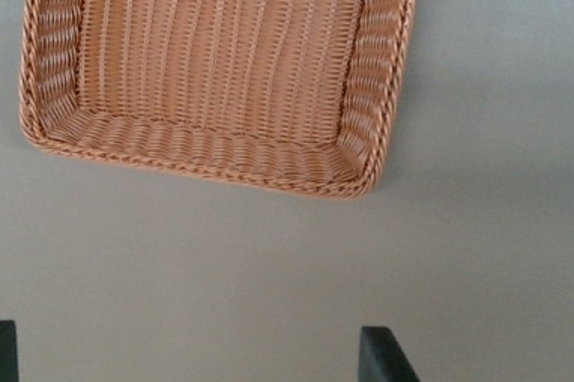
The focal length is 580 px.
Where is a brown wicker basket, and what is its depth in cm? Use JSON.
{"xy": [218, 41], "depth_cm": 57.8}
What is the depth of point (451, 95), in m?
0.584
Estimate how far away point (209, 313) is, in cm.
64.3
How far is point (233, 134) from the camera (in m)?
0.597
